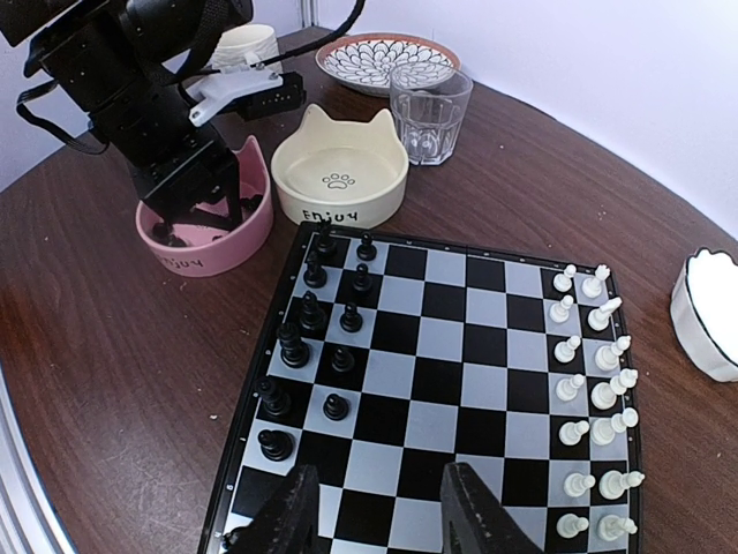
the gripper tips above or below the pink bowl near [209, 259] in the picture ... below
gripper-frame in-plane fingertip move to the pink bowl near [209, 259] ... left: 13.7 centimeters / down: 2.2 centimeters
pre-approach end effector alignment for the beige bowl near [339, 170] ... left: 3.8 centimeters / up: 2.9 centimeters
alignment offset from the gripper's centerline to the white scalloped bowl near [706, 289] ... right: 33.4 centimeters / down: 4.7 centimeters
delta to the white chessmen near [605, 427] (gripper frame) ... right: 15.3 centimeters / down: 9.5 centimeters / forward: 9.6 centimeters
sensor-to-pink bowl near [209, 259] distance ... 29.9 centimeters
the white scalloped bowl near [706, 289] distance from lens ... 29.9 centimeters
